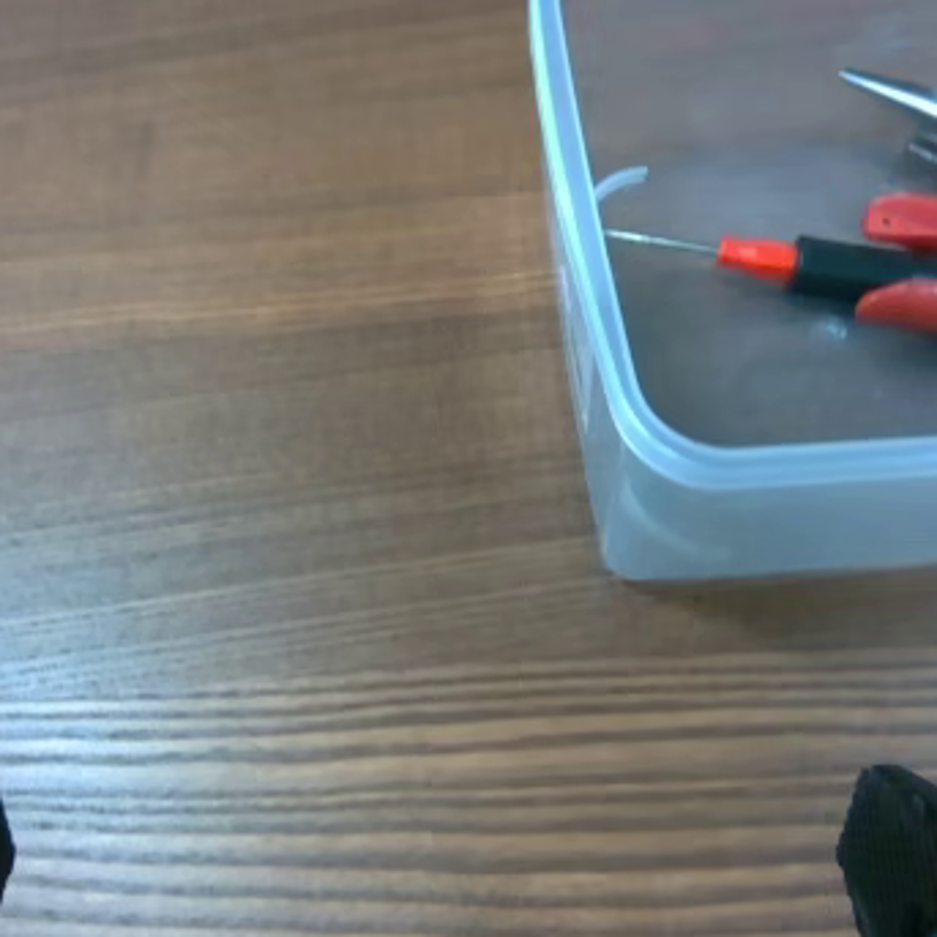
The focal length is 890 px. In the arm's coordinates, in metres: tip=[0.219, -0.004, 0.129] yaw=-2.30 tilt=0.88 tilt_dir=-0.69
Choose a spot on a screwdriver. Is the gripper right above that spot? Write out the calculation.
Screwdriver: pixel (823, 269)
Where the gripper would land: (459, 860)
Gap right in the image ≈ 0.115 m
Gap up in the image ≈ 0.168 m
Image right, in the arm's axes = (cos(yaw), sin(yaw)) = (cos(-2.30), sin(-2.30)) = (-0.666, -0.746)
Image up, in the arm's axes = (-sin(yaw), cos(yaw)) = (0.746, -0.666)
Move = gap right × image right + gap up × image up = 0.115 × (-0.666, -0.746) + 0.168 × (0.746, -0.666) = (0.049, -0.198) m
Target = tip + move = (0.219, -0.004) + (0.049, -0.198) = (0.268, -0.202) m
Length of the move = √(0.049² + (-0.198)²) = 0.204 m
Lined up (within 0.02 m)? 0.204 ≥ 0.02, so no
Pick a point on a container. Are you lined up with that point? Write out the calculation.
Container: pixel (823, 460)
Where the gripper would land: (459, 860)
Gap right in the image ≈ 0.072 m
Gap up in the image ≈ 0.067 m
Image right, in the arm's axes = (cos(yaw), sin(yaw)) = (cos(-2.30), sin(-2.30)) = (-0.666, -0.746)
Image up, in the arm's axes = (-sin(yaw), cos(yaw)) = (0.746, -0.666)
Move = gap right × image right + gap up × image up = 0.072 × (-0.666, -0.746) + 0.067 × (0.746, -0.666) = (0.002, -0.098) m
Target = tip + move = (0.219, -0.004) + (0.002, -0.098) = (0.221, -0.102) m
Length of the move = √(0.002² + (-0.098)²) = 0.098 m
Lined up (within 0.02 m)? 0.098 ≥ 0.02, so no
